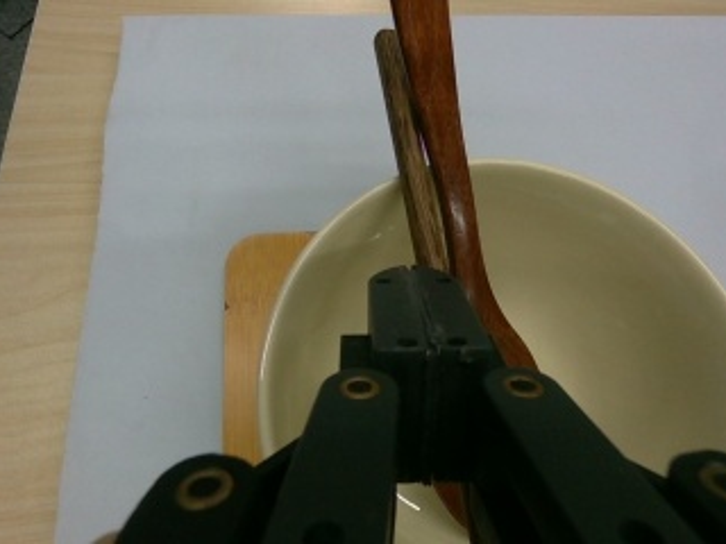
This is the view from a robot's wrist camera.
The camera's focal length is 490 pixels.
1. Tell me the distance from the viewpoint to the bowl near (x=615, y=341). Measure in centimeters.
15.2 cm
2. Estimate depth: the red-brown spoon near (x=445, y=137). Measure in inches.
5.0 in
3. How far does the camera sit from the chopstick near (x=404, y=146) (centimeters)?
12.8 cm
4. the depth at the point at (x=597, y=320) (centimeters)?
15.5 cm
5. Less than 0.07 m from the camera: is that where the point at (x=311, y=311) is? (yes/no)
no
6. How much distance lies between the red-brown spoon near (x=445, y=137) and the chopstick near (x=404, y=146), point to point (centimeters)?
1.1 cm
